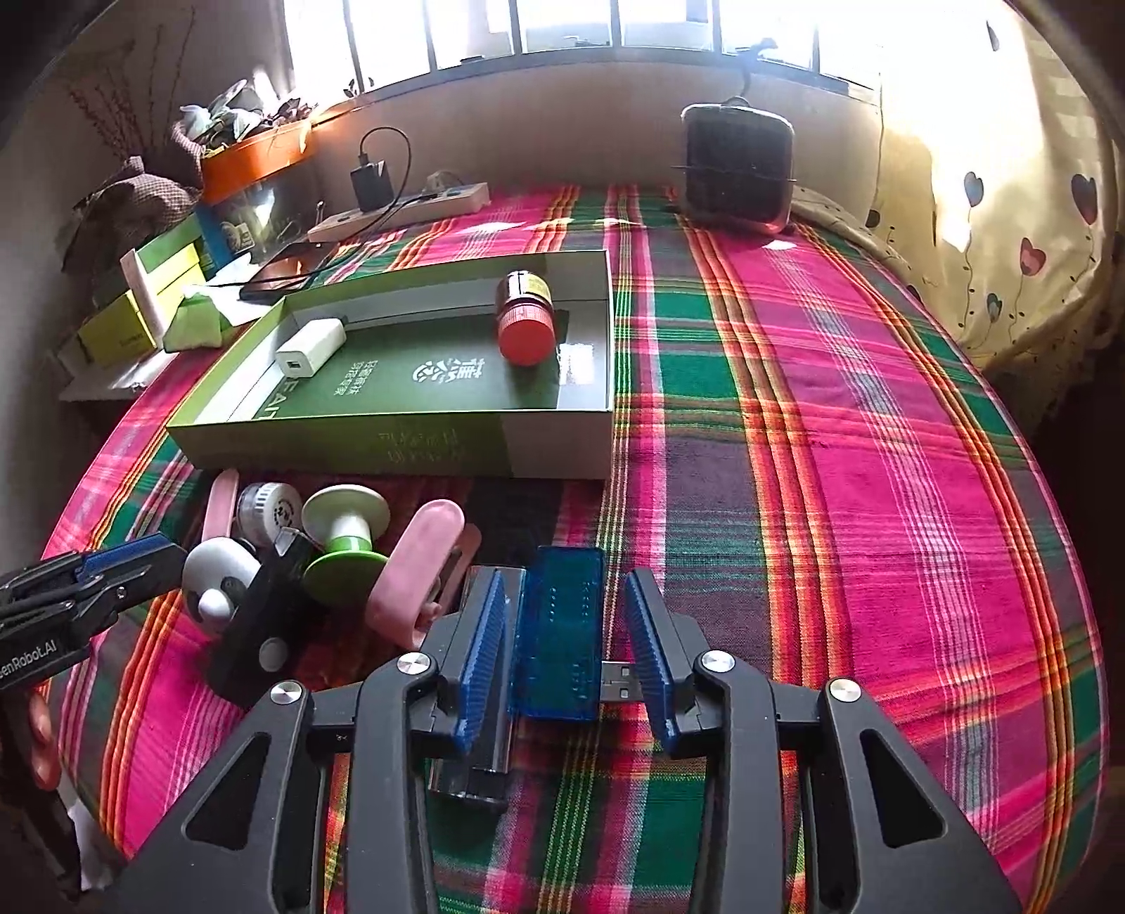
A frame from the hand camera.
What's the red cap's width?

1.1 inches

How much distance separates the camera from the white charger at (310, 347)?

8.9 inches

Camera-to-red cap range?

7.8 inches

